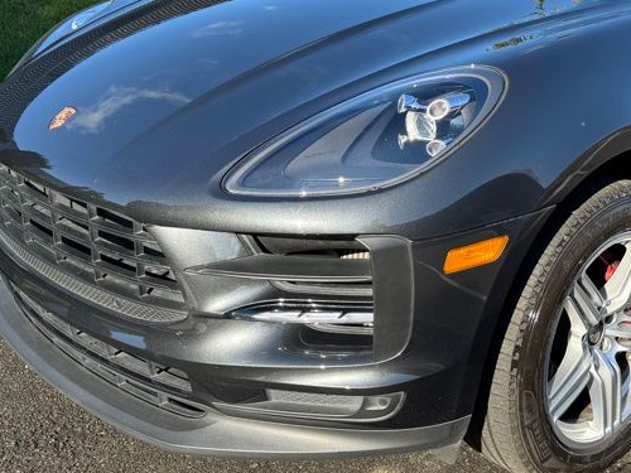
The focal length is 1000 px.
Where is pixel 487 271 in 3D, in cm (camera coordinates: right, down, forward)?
(38, 8, 218)

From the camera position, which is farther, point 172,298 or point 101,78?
point 101,78

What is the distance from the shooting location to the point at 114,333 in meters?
2.38

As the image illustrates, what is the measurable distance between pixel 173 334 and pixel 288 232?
1.20 feet

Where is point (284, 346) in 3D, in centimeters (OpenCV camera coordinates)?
(-6, 23, 218)

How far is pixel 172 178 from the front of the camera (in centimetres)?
223

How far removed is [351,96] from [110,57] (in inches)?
34.7

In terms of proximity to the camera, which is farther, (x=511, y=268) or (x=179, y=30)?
(x=179, y=30)

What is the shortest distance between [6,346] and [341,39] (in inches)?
65.0

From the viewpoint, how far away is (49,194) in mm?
2481

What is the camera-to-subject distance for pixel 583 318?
2526 millimetres

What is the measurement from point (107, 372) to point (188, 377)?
33 centimetres

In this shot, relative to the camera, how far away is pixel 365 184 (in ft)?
6.92

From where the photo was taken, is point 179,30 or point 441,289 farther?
point 179,30

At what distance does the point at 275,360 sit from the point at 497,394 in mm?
548

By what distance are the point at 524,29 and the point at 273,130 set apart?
29.4 inches

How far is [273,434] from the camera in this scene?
2276 mm

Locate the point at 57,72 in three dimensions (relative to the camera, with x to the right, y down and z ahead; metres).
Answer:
(-0.73, -0.47, 2.92)

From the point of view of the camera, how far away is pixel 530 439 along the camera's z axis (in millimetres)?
2418

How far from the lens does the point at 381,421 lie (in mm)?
2235

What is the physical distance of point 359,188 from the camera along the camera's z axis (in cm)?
210
